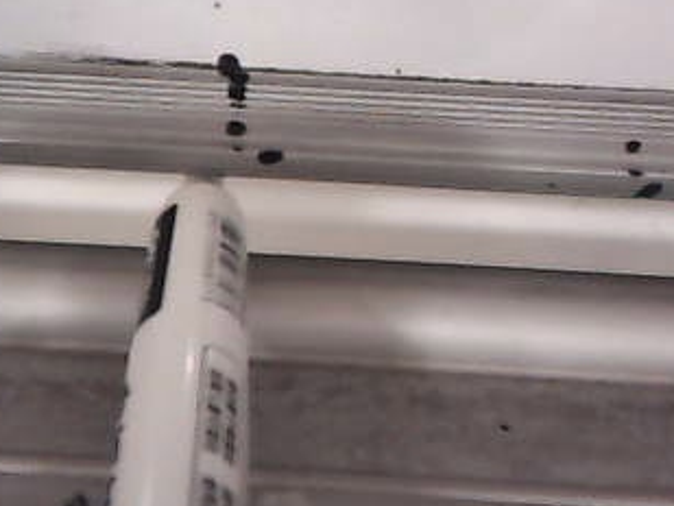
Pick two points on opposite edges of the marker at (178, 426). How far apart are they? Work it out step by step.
Actual size ≈ 1.3 cm
Endpoints: (121, 422), (245, 431)
Apparent size = √((245 - 121)² + (431 - 422)²) = 124 px
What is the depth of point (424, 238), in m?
0.159
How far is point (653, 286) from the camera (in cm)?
16.2
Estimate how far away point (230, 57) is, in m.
0.154
